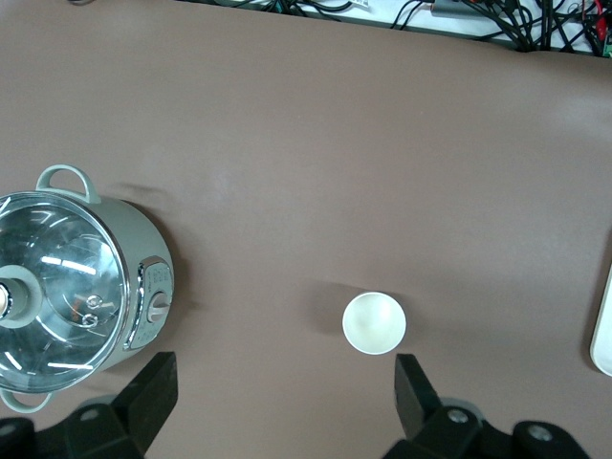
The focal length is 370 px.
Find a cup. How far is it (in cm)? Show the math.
Pixel: (375, 317)
Endpoints: (351, 301), (396, 345)
Size in the image = √((396 − 351)² + (345 − 301)²) = 63 px
Physical size ≈ 7.7 cm
Depth = focal length × physical size ÷ size in the image = 370 × 7.7 ÷ 63 = 45.2 cm
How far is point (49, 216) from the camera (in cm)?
46.1
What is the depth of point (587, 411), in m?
0.51
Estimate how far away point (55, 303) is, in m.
0.50
